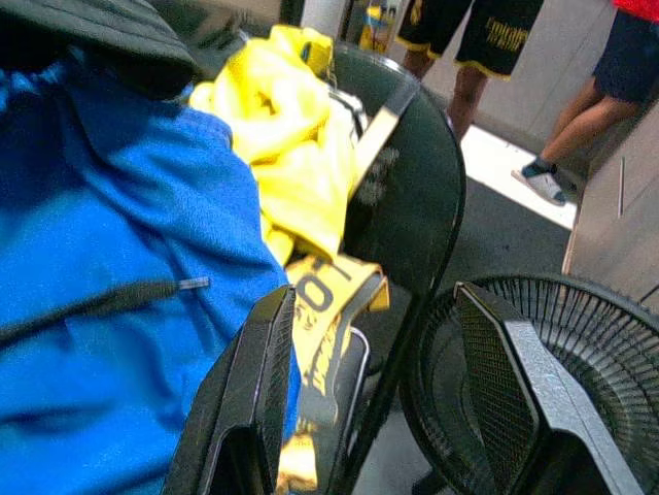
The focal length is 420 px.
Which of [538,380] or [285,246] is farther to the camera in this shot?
[285,246]

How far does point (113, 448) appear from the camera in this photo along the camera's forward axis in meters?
0.118

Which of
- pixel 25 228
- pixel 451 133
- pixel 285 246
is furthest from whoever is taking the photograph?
pixel 451 133

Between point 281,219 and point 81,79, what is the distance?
106mm

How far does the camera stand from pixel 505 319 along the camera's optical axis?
88mm

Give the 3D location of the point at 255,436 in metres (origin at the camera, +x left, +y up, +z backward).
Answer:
(0.012, -0.033, -0.070)

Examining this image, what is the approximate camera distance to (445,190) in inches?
14.50

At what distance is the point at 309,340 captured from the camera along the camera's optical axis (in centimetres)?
19.1

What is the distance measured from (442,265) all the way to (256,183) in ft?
0.789

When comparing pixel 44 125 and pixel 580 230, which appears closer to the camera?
pixel 44 125

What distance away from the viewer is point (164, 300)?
14.9cm

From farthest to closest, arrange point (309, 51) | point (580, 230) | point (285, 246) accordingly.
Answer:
1. point (580, 230)
2. point (309, 51)
3. point (285, 246)

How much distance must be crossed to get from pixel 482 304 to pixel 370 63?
30.2cm

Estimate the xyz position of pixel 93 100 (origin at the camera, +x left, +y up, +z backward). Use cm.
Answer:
(9.9, 5.9, -17.3)

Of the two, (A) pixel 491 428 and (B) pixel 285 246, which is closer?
(A) pixel 491 428

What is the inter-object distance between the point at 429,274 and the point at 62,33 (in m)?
0.323

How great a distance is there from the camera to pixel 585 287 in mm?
411

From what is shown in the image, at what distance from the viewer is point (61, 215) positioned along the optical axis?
0.491 ft

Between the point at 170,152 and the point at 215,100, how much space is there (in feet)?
0.306

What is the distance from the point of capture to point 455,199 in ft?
1.215

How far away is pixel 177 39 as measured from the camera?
190 mm

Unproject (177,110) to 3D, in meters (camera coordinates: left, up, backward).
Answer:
(0.070, 0.060, -0.191)

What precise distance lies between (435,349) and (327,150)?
1.127 feet
